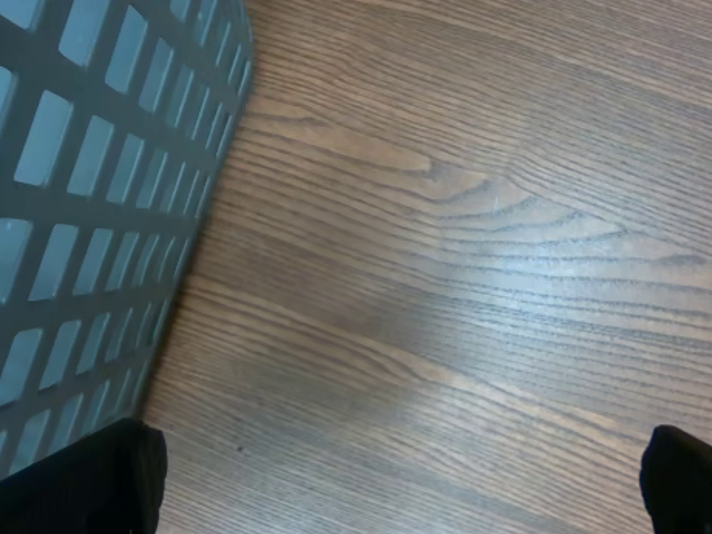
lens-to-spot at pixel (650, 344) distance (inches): 12
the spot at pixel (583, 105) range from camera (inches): 12
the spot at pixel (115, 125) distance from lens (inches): 7
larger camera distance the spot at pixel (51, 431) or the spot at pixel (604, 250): spot at pixel (604, 250)
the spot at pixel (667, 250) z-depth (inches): 12
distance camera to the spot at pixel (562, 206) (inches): 12
